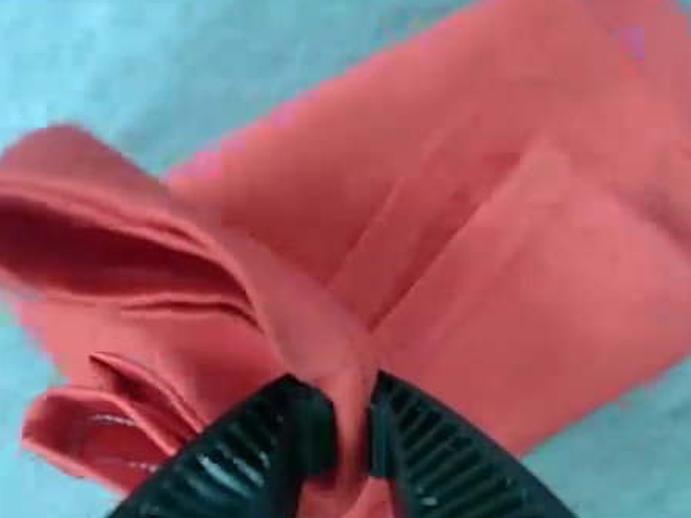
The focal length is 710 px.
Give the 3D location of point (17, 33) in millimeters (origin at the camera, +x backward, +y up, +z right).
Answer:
(-218, 67, -97)

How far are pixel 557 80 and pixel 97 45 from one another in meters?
0.14

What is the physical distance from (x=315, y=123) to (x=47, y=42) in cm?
8.5

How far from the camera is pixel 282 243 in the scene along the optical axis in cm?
20.3

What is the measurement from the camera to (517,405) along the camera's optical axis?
20.9cm

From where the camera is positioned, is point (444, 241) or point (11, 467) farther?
point (11, 467)

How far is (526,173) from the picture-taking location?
201 millimetres

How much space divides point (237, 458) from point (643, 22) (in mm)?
173

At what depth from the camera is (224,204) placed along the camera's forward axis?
0.21 meters

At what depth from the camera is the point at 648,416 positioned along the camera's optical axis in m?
0.23

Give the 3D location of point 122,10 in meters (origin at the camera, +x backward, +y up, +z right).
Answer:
(-0.217, 0.074, -0.066)

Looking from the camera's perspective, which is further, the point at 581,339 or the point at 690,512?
the point at 690,512

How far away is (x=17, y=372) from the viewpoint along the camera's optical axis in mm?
230

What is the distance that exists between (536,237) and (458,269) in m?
0.03

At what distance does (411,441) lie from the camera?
106 millimetres

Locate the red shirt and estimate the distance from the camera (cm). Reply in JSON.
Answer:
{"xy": [520, 215], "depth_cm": 20.3}

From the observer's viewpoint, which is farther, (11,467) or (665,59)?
(11,467)

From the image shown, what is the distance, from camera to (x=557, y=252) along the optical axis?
204 mm
